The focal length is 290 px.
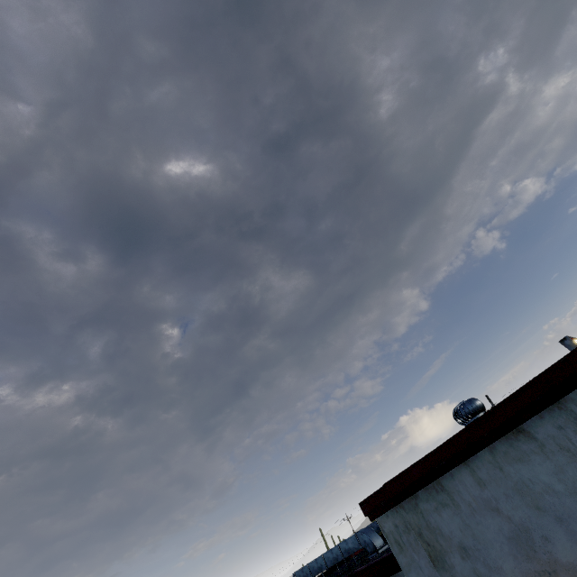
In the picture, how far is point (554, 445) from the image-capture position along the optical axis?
2.90 m

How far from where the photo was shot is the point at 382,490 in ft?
13.5

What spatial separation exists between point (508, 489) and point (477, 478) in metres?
0.29

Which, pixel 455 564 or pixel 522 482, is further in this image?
pixel 455 564

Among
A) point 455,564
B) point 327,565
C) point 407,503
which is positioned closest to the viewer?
point 455,564

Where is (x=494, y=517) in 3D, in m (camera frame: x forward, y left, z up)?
(3.18, -2.27, -2.53)

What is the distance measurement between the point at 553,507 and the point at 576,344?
1667 cm

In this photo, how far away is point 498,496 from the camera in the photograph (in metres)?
3.18

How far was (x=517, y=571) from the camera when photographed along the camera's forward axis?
2979 millimetres

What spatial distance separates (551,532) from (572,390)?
141 centimetres

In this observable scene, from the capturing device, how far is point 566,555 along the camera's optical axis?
2734 millimetres

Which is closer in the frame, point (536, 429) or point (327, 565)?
point (536, 429)

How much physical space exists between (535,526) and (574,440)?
0.99m

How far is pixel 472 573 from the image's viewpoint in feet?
10.7

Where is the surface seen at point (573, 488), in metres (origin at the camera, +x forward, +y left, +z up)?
(2.76, -2.73, -1.91)

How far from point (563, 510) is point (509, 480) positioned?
0.43 metres

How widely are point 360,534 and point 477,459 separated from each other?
333 inches

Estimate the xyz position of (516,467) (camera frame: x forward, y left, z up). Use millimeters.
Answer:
(3100, -2446, -1923)

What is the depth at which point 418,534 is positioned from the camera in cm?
375

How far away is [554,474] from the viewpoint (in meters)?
2.87

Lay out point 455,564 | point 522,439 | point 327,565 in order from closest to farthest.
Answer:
point 522,439, point 455,564, point 327,565

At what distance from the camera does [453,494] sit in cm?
351

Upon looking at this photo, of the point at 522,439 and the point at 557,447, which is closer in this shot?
the point at 557,447
